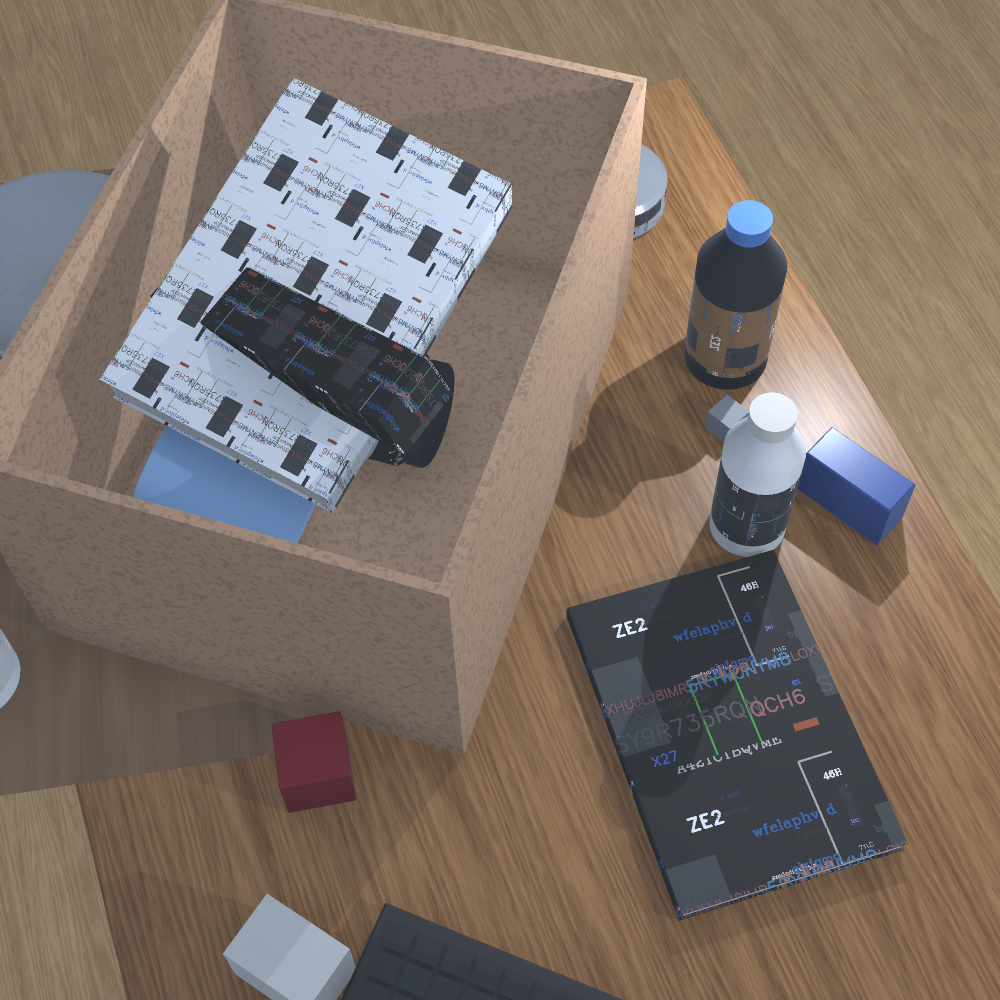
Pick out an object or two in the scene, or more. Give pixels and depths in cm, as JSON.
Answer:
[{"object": "book", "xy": [732, 734], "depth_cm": 101.3}, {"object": "block", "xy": [289, 955], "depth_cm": 91.1}]

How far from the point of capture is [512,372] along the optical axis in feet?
3.85

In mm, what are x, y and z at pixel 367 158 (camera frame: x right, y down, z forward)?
(-83, -214, 989)

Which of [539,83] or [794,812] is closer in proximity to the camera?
[794,812]

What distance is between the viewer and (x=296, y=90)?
3.289 ft

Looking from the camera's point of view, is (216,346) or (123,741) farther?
(123,741)

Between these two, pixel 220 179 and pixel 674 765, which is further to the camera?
pixel 220 179

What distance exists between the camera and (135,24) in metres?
2.24

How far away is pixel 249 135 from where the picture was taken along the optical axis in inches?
46.28

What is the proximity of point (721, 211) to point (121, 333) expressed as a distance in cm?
49.1

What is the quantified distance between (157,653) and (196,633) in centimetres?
6.5

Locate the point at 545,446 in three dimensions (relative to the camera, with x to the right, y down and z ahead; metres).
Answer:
(0.029, -0.035, 1.018)

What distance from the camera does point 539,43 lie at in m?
2.21

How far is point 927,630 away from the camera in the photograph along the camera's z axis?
1.06 m

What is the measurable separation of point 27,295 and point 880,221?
1.20 metres

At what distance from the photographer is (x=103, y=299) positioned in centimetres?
101.2

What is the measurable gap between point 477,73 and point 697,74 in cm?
118.5

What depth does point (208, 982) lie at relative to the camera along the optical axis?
0.95m
